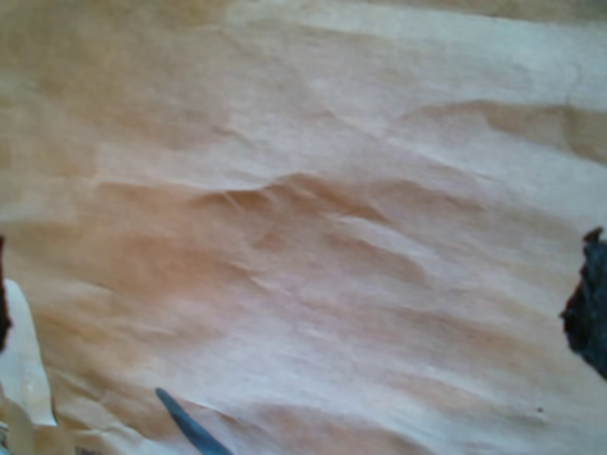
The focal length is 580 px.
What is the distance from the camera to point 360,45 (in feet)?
0.53

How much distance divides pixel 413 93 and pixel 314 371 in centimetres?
14.2

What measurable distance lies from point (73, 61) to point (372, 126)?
4.14 inches

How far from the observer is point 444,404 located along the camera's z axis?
0.25m

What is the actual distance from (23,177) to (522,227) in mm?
205

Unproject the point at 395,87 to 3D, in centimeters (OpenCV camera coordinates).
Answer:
(2.7, -4.1, 16.7)

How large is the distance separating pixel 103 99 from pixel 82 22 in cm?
2.7

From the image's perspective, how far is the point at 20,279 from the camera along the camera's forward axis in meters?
0.31

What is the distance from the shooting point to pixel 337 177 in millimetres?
196

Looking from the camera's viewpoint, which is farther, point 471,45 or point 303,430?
point 303,430

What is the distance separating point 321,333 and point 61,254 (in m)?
0.13

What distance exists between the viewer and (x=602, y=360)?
0.401ft

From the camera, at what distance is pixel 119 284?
0.925ft

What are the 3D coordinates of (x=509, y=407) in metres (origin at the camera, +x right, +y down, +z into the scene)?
(0.083, 0.070, 0.232)

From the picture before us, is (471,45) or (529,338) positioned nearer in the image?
(471,45)

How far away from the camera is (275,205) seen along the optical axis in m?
0.21

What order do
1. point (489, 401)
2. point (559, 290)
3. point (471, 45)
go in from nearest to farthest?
point (471, 45) → point (559, 290) → point (489, 401)

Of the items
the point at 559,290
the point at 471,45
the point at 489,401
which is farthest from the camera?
the point at 489,401

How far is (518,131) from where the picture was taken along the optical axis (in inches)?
6.43

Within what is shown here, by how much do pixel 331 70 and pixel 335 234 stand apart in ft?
0.21

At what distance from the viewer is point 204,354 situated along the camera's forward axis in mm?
288

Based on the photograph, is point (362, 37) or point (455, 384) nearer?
point (362, 37)

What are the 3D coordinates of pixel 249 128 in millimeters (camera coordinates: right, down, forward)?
(-17, -34, 193)
